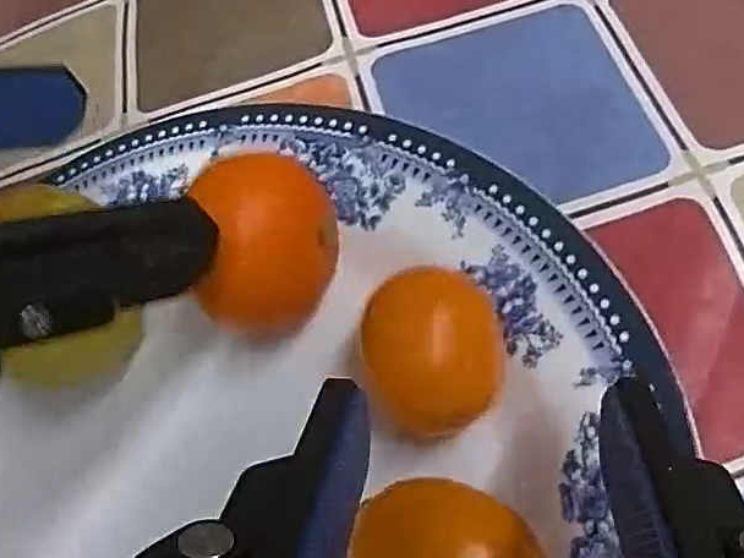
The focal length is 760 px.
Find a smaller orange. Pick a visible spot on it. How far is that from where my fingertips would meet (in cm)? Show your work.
Where the fingertips would meet: pixel (490, 405), depth ≈ 12.9 cm
Smaller orange: pixel (427, 339), depth ≈ 14.5 cm
Ahead = object depth − fingertip depth = 14.5 − 12.9 = 1.6 cm
Right of the fingertips ≈ -1.2 cm
Down from the fingertips ≈ -0.9 cm
Distance = √(ahead² + right² + down²) = √(1.6² + (-1.2)² + (-0.9)²) = 2.2 cm
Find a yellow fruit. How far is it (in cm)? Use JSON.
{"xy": [88, 356], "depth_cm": 15.3}
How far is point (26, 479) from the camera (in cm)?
15.5
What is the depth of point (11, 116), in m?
0.138
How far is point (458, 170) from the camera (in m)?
0.181
